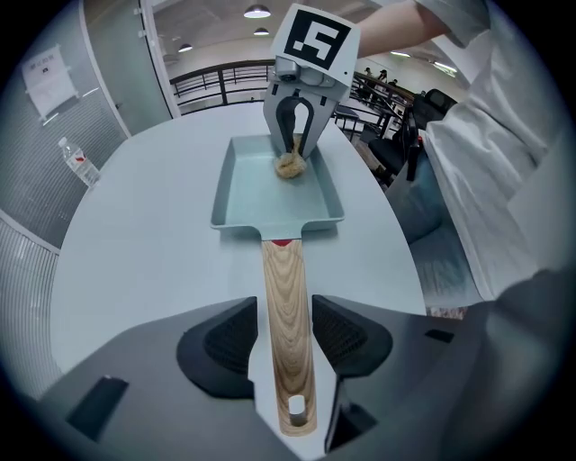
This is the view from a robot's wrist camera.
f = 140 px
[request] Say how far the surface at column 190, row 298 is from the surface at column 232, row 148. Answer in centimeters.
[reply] 25.7cm
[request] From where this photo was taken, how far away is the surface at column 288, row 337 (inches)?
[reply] 3.3in
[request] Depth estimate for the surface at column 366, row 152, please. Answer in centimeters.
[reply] 142.2cm
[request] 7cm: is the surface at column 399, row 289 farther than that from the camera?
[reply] yes
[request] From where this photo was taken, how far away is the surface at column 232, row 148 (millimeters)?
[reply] 226mm
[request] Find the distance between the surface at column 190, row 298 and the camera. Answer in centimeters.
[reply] 13.5cm
